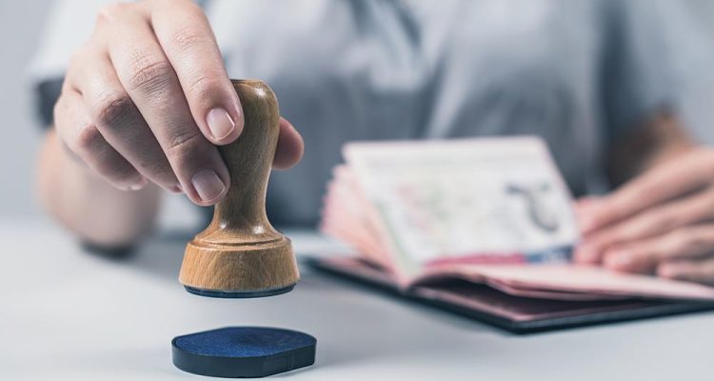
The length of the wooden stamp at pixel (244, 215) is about 8.3cm.
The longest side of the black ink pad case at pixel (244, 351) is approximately 5.5cm.
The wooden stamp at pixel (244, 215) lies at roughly 47.6cm from the camera.
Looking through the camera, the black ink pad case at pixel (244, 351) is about 46.6cm away.
